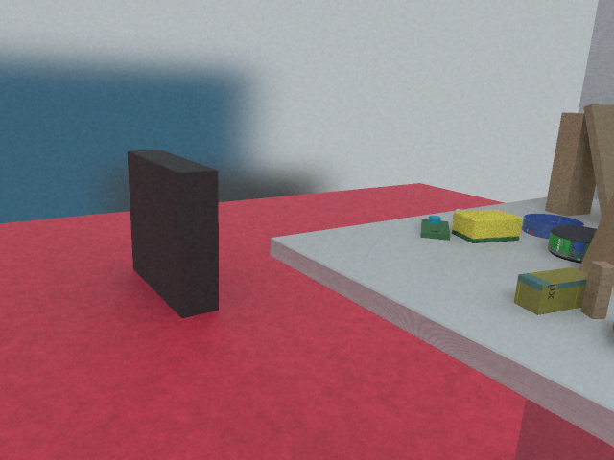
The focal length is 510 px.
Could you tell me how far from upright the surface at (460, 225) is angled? around 0°
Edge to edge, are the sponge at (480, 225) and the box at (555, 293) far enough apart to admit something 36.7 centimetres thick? no
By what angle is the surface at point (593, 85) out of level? around 90°
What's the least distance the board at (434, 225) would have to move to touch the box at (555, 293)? around 21.8 centimetres
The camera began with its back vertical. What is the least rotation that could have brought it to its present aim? around 16°
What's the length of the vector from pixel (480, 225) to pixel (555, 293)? around 24.6 centimetres
